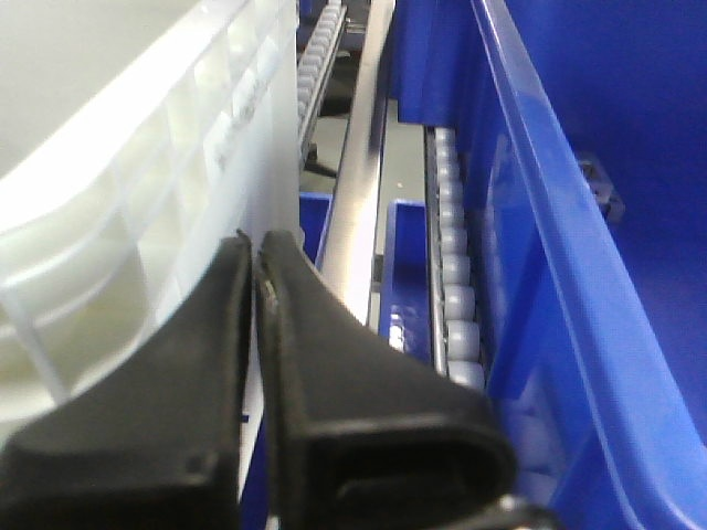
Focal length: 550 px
How far is the surface at <78, 340> from me, looking through this camera?

12.1 centimetres.

Next: the surface at <252, 166> or the surface at <55, 356>, which is closer to the camera?

The surface at <55, 356>.

Guess how far the surface at <104, 102> is from the lens.

12.4 centimetres.

Could you estimate how far the surface at <618, 122> is from the camera?

49.6 centimetres.

How much greater is the camera distance to the surface at <229, 42> than to the surface at <324, 366>?

11.8 centimetres.

What's the as-the-crow-flies distance from the surface at <229, 42> to the surface at <324, 366>?

15.0 centimetres.

